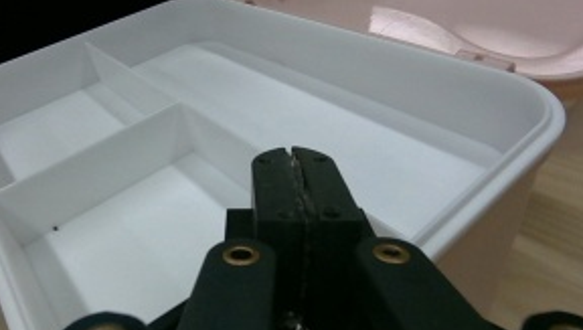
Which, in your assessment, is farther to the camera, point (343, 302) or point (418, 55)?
point (418, 55)

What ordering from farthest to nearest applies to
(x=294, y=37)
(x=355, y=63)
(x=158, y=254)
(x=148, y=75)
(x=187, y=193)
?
1. (x=148, y=75)
2. (x=294, y=37)
3. (x=355, y=63)
4. (x=187, y=193)
5. (x=158, y=254)

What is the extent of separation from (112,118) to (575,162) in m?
0.293

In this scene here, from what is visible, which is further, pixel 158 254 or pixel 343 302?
pixel 158 254

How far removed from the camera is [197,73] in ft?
0.776

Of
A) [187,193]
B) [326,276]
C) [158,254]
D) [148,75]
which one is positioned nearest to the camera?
[326,276]

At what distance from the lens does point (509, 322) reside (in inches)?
8.74

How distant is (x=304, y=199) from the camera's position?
82 mm

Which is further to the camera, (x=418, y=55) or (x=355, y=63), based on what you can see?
(x=355, y=63)

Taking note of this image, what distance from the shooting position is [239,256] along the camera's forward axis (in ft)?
0.227

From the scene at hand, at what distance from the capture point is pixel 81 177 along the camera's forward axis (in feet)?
0.483

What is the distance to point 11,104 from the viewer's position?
218 mm

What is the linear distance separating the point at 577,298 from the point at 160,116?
21.8cm

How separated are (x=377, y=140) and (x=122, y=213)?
0.328 ft

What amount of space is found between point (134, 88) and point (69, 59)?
0.050m

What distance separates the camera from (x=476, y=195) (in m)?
0.095

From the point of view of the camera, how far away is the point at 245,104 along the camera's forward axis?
207 mm

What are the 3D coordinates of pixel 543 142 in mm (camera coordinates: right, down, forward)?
(58, -5, 107)

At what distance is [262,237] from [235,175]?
90 millimetres

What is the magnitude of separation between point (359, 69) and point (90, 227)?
12.6 centimetres

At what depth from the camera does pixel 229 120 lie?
0.646 feet

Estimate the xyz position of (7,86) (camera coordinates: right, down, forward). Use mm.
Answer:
(-147, -41, 213)

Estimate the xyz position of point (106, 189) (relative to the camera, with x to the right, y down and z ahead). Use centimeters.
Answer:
(-6.9, 0.9, 15.9)
